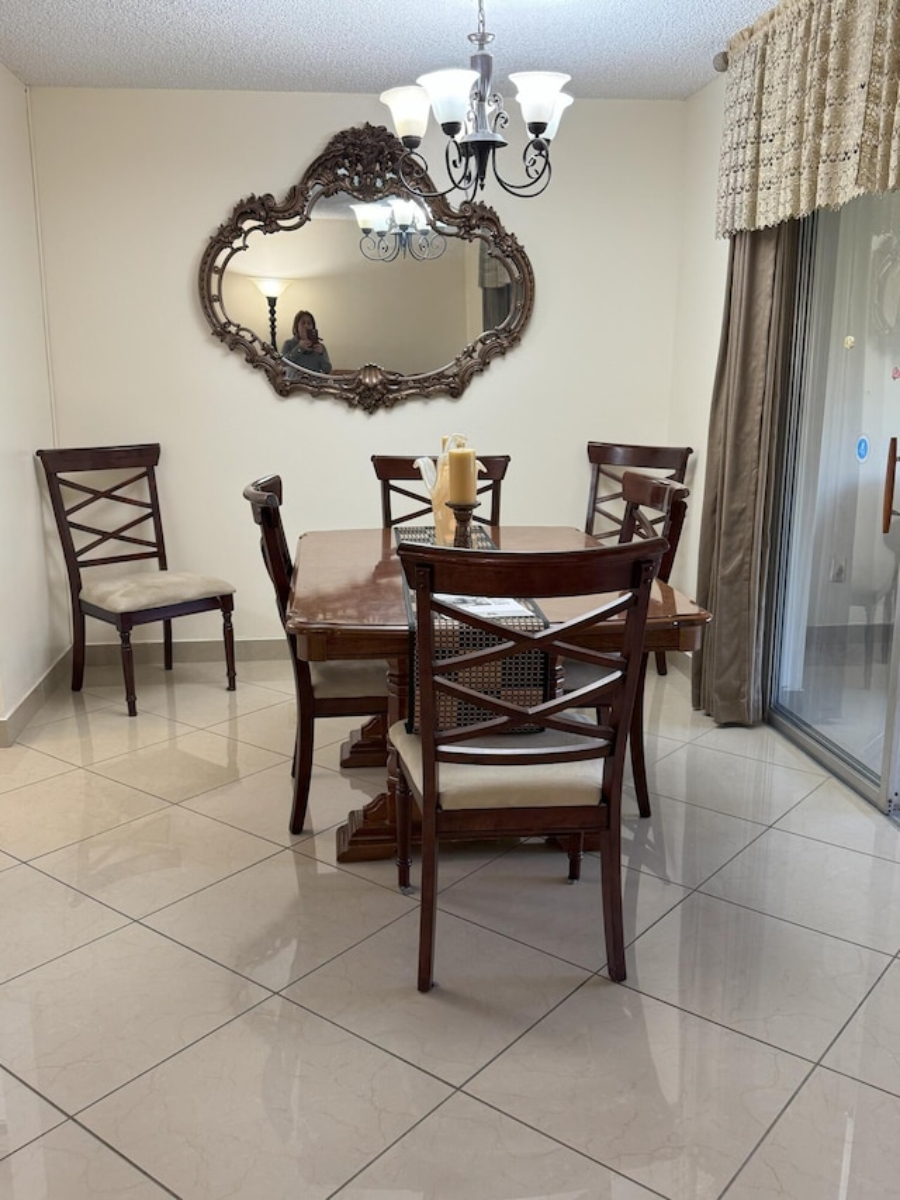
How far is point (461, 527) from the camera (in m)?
2.740
